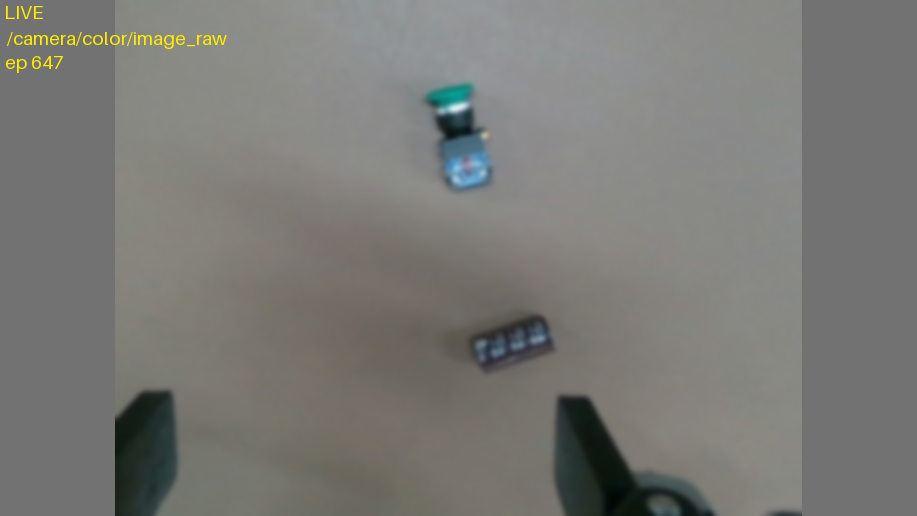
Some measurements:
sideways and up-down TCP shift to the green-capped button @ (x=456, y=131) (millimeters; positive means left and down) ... -47, -54
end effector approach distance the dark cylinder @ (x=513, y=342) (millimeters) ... 347
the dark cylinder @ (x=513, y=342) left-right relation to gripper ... right
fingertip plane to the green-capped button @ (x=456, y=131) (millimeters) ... 350
